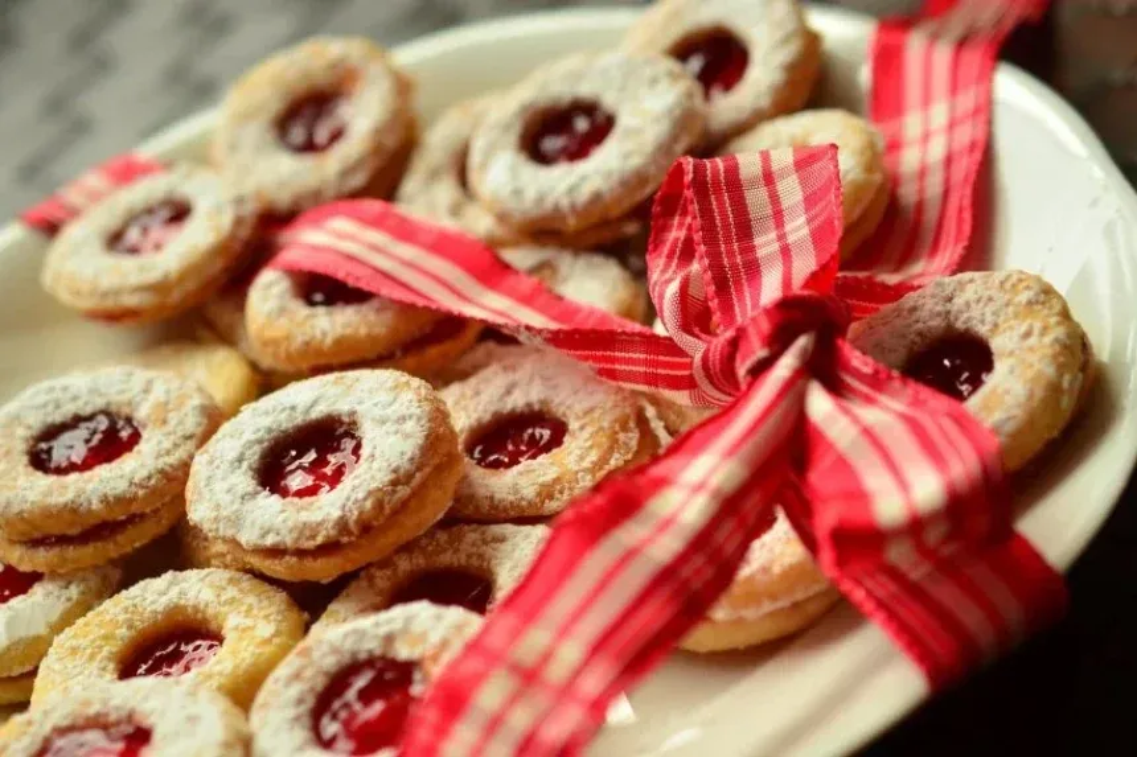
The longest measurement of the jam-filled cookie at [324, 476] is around 46 millimeters.
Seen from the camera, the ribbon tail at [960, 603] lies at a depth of 262 millimeters.
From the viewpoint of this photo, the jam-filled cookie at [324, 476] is 310 millimeters away.
